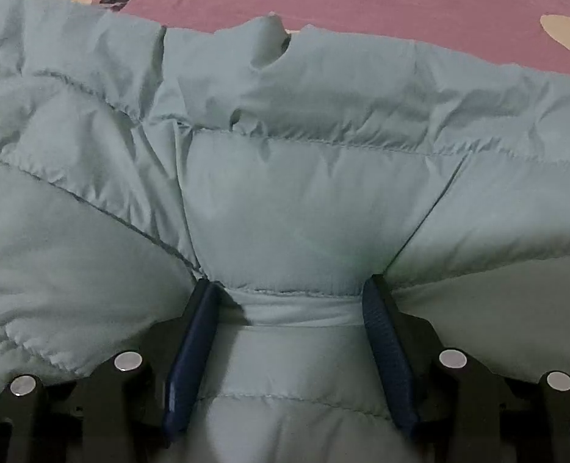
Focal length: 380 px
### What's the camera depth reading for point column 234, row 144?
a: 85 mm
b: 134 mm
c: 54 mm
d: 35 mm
b

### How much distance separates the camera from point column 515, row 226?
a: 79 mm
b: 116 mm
b

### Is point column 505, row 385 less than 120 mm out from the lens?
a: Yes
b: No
a

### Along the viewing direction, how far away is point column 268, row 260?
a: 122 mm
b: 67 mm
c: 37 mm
a

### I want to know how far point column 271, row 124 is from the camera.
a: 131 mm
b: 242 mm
a

